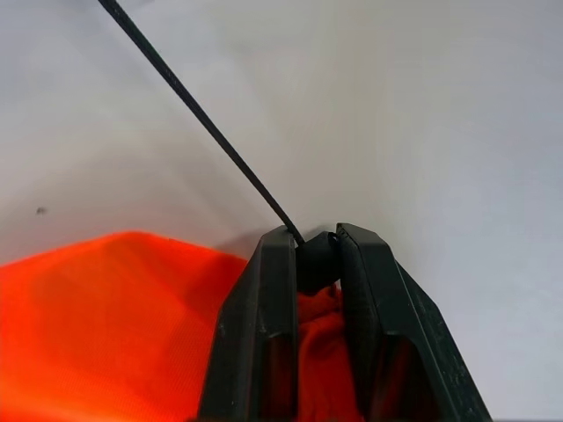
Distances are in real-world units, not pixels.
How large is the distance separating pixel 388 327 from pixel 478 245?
67 millimetres

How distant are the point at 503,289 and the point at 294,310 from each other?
8.2 centimetres

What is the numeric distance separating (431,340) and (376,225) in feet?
0.17

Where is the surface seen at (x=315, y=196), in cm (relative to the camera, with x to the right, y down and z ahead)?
(1.0, -0.5, 10.8)

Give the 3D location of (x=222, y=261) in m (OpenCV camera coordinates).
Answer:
(-0.017, 0.014, 0.101)

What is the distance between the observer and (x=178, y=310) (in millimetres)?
94

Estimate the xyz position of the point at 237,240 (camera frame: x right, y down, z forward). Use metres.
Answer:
(-0.013, 0.008, 0.105)

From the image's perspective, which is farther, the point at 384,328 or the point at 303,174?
the point at 303,174

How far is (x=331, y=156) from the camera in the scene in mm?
111

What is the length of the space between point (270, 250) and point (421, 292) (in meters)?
0.03

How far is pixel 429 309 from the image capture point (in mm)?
66

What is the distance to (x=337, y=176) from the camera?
11.0cm

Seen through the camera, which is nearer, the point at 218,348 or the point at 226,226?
the point at 218,348

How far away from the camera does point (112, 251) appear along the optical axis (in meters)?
0.09

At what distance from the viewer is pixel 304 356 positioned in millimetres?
80

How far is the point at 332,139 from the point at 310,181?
0.02 m

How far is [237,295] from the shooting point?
0.07 metres

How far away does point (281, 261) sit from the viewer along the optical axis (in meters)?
0.07

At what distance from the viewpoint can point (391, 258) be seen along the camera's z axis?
0.07 metres

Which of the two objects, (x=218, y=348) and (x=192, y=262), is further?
(x=192, y=262)

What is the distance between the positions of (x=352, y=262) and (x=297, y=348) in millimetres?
24
